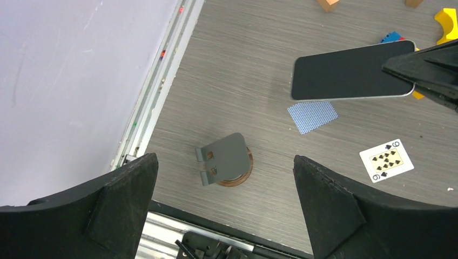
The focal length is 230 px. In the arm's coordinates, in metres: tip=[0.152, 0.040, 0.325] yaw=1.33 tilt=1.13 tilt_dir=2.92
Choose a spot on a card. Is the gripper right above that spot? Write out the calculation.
Card: pixel (386, 162)
Spot straight below the gripper: (232, 178)
Offset right in the image ~ 0.301 m
Offset up in the image ~ 0.034 m
Image right, in the arm's axes = (cos(yaw), sin(yaw)) = (cos(1.33), sin(1.33)) = (0.238, 0.971)
Image up, in the arm's axes = (-sin(yaw), cos(yaw)) = (-0.971, 0.238)
Move = offset right * image right + offset up * image up = 0.301 * (0.238, 0.971) + 0.034 * (-0.971, 0.238) = (0.039, 0.300) m
New position = tip + move = (0.152, 0.040) + (0.039, 0.300) = (0.191, 0.340) m
Length of the move = sqrt(0.039**2 + 0.300**2) = 0.303 m
Lined up (within 0.02 m)? 0.303 >= 0.02, so no
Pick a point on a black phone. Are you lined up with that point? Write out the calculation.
Black phone: pixel (339, 75)
Spot straight below the gripper: (232, 178)
Offset right in the image ~ 0.145 m
Offset up in the image ~ 0.128 m
Image right, in the arm's axes = (cos(yaw), sin(yaw)) = (cos(1.33), sin(1.33)) = (0.238, 0.971)
Image up, in the arm's axes = (-sin(yaw), cos(yaw)) = (-0.971, 0.238)
Move = offset right * image right + offset up * image up = 0.145 * (0.238, 0.971) + 0.128 * (-0.971, 0.238) = (-0.090, 0.171) m
New position = tip + move = (0.152, 0.040) + (-0.090, 0.171) = (0.062, 0.211) m
Length of the move = sqrt((-0.090)**2 + 0.171**2) = 0.193 m
Lined up (within 0.02 m)? 0.193 >= 0.02, so no
